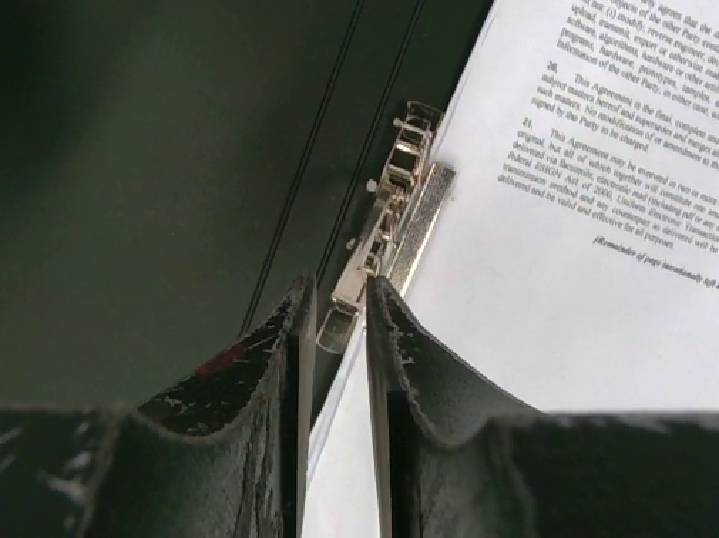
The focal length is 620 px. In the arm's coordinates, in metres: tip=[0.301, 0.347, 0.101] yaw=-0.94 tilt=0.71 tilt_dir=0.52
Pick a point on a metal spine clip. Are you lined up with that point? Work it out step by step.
Metal spine clip: pixel (375, 246)
Where the gripper would land, going straight down: (323, 222)
Gap right in the picture ≈ 0.019 m
Gap up in the picture ≈ -0.010 m
Picture right, in the arm's axes = (cos(yaw), sin(yaw)) = (cos(-0.94), sin(-0.94)) = (0.590, -0.808)
Picture up, in the arm's axes = (-sin(yaw), cos(yaw)) = (0.808, 0.590)
Move = gap right × picture right + gap up × picture up = 0.019 × (0.590, -0.808) + (-0.010) × (0.808, 0.590) = (0.003, -0.021) m
Target = tip + move = (0.301, 0.347) + (0.003, -0.021) = (0.304, 0.326) m
Length of the move = √(0.003² + (-0.021)²) = 0.021 m
Lined up (within 0.02 m)? 0.021 ≥ 0.02, so no
